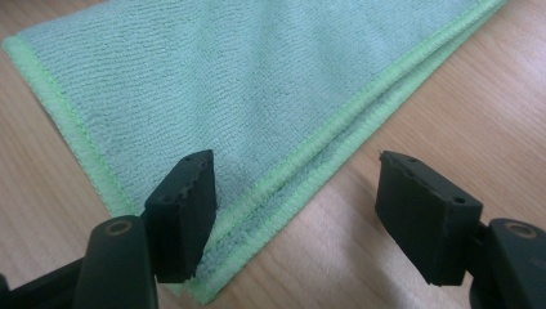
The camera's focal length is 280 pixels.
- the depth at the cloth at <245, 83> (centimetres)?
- Depth: 12.4 centimetres.
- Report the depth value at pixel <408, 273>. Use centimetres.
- It's roughly 9.9 centimetres from the lens.
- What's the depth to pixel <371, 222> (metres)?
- That's 0.106 metres.
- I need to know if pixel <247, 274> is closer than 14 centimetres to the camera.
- yes
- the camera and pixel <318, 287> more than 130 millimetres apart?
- no
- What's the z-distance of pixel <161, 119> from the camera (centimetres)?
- About 10.0 centimetres from the camera.
